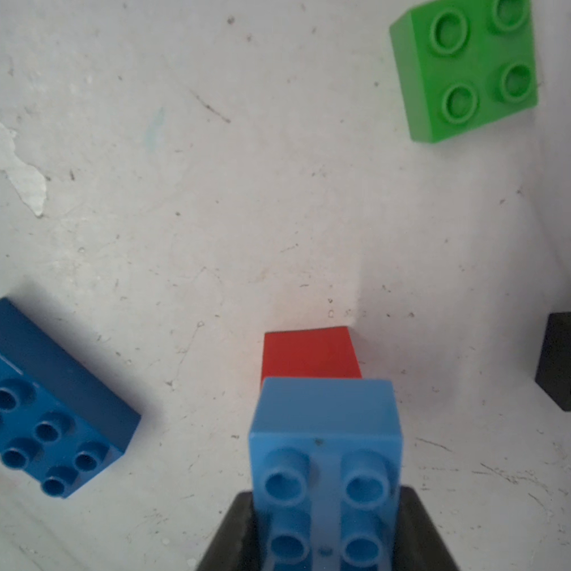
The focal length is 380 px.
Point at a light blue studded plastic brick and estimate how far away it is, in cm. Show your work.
Pixel: (325, 437)
Opposite edges: (255, 509), (397, 509)
Size in pixels = 397 - 255 = 142 px
Physical size ≈ 2.7 cm
Distance from the camera = focal length * physical size / size in pixels = 380 * 2.7 / 142 = 7.2 cm
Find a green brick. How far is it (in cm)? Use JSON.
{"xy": [461, 41], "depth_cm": 9.7}
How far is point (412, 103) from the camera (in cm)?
11.3
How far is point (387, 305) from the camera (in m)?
0.147
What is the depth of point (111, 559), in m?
0.183
